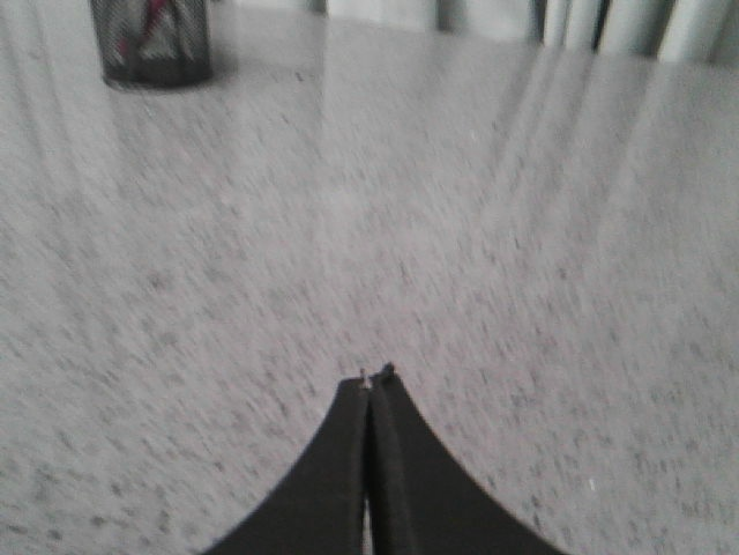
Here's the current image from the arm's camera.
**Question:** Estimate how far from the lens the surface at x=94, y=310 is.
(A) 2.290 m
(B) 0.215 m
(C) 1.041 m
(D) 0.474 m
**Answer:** B

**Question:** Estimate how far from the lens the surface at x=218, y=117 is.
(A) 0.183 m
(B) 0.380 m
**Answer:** B

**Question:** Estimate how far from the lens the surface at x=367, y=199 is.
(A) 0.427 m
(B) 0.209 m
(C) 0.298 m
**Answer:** C

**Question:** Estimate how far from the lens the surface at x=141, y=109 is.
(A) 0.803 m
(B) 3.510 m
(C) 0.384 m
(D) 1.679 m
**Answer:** C

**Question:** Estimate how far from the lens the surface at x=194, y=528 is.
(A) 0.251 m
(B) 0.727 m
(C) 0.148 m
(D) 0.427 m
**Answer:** C

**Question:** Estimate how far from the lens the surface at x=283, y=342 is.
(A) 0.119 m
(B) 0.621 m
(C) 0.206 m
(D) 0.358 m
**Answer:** C

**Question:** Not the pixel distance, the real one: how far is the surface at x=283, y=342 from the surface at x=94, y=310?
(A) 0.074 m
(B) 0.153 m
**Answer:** A

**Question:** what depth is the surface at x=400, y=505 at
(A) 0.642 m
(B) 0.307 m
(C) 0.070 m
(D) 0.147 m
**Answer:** C

